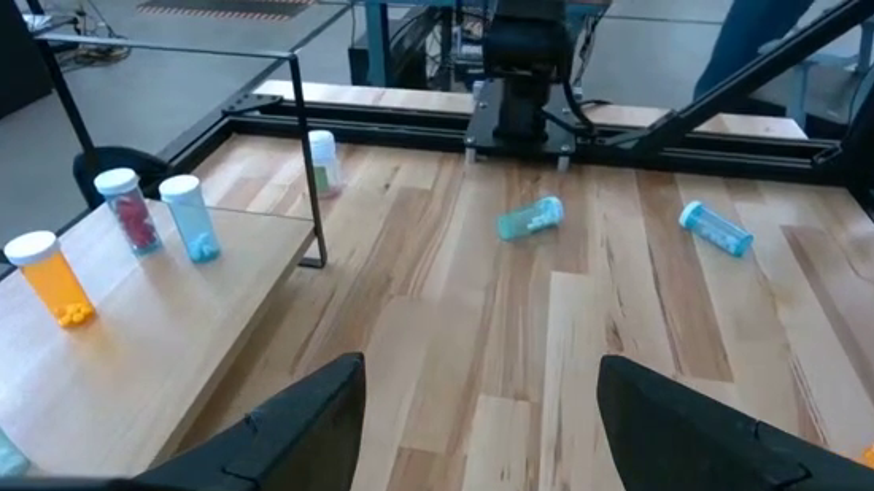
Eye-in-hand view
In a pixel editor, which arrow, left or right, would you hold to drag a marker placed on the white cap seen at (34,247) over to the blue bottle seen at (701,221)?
Right
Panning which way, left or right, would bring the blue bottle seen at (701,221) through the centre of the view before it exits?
Right
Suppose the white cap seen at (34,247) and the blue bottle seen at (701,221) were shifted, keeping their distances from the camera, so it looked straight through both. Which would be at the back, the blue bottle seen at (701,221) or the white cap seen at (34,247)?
The blue bottle
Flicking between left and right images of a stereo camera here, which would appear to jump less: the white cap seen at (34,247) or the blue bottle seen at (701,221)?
The blue bottle
